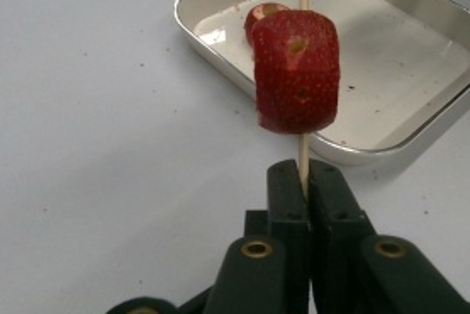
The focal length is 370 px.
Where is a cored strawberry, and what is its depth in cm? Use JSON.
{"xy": [294, 38], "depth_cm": 7.0}
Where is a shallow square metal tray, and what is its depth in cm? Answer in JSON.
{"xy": [421, 50], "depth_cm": 22.5}
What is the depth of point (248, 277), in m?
0.062
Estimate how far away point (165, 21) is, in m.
0.224
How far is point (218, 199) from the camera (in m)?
0.157
